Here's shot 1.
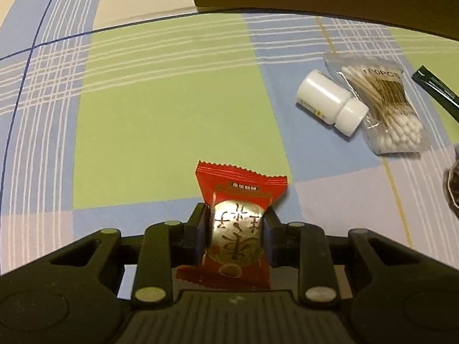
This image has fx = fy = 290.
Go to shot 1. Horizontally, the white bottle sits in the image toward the right.
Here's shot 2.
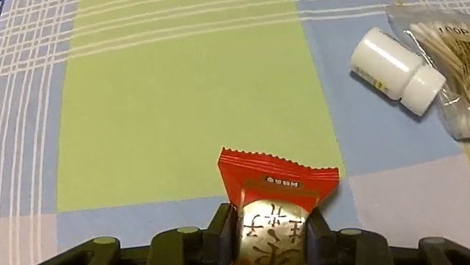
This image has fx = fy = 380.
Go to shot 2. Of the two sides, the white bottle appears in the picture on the right.
